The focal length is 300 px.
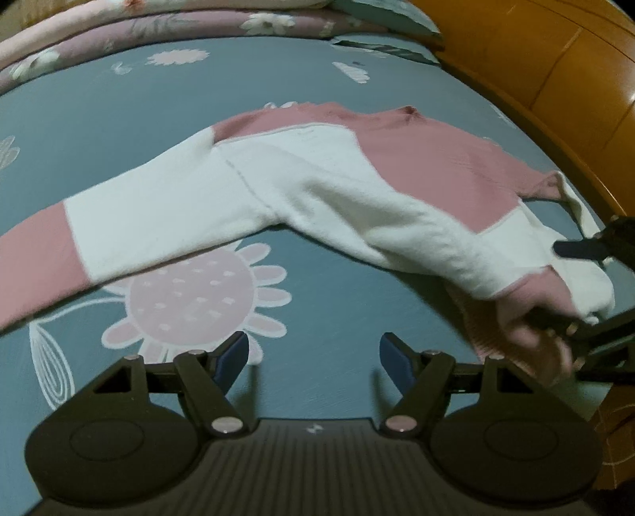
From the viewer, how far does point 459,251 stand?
181 millimetres

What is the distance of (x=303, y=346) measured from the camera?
0.19 metres

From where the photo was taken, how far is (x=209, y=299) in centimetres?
19.7

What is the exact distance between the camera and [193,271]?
207 millimetres

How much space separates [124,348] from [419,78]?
849mm

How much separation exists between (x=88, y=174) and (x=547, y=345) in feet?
1.51

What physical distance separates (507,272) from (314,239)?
152mm

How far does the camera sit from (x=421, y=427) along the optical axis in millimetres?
55

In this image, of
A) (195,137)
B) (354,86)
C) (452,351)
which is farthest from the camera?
(354,86)

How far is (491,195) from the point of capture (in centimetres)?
33.0

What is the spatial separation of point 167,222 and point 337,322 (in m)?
0.15

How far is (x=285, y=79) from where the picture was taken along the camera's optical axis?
1.441 ft

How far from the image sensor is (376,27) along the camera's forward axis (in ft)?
2.42

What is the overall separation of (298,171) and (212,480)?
0.818ft

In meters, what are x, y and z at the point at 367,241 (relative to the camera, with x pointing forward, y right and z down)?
(0.237, 0.044, -0.021)

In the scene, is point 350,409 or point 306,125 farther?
point 306,125

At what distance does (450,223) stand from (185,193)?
0.711 ft

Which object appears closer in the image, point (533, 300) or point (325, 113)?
point (533, 300)

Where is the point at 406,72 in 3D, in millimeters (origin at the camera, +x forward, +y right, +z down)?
(649, 253, -529)

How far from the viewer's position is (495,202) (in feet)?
1.03

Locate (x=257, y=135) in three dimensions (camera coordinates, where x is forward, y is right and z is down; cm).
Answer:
(30.7, -6.3, -14.8)

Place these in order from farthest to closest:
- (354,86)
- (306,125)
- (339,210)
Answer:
(354,86) → (306,125) → (339,210)

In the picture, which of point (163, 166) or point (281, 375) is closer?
point (281, 375)
